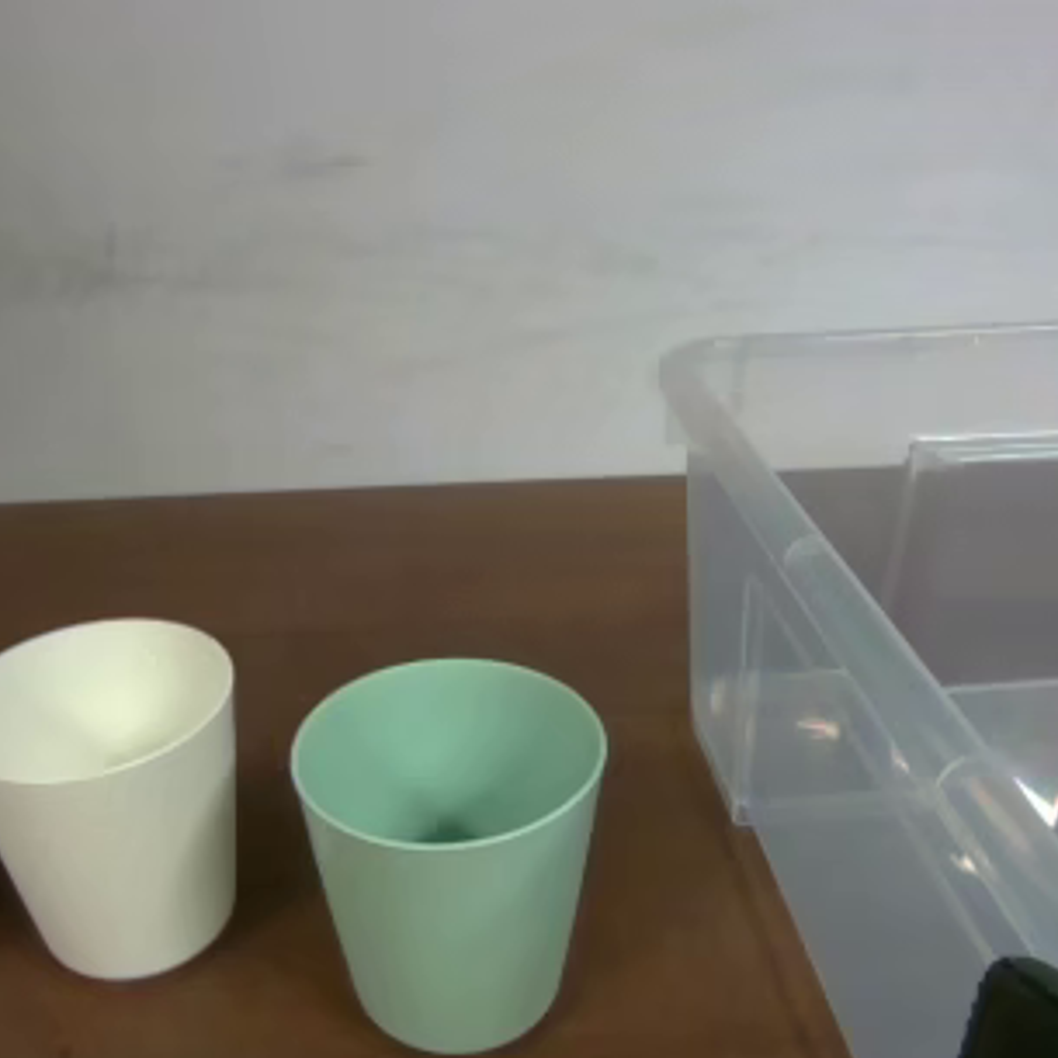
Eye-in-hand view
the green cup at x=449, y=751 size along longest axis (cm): 10
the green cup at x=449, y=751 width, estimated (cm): 7
